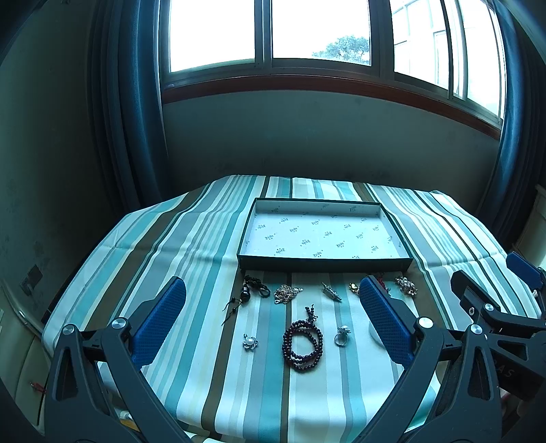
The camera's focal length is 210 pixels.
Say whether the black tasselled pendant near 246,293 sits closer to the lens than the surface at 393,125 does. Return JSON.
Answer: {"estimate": true}
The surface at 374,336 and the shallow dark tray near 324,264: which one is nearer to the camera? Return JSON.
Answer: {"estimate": "surface at 374,336"}
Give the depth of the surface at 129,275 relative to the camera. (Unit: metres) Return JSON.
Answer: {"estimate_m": 0.344}
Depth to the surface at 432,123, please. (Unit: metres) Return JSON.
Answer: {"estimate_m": 0.730}
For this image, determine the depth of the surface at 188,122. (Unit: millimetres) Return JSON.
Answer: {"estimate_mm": 870}
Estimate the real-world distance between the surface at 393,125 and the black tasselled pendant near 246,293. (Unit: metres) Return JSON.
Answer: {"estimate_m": 0.943}
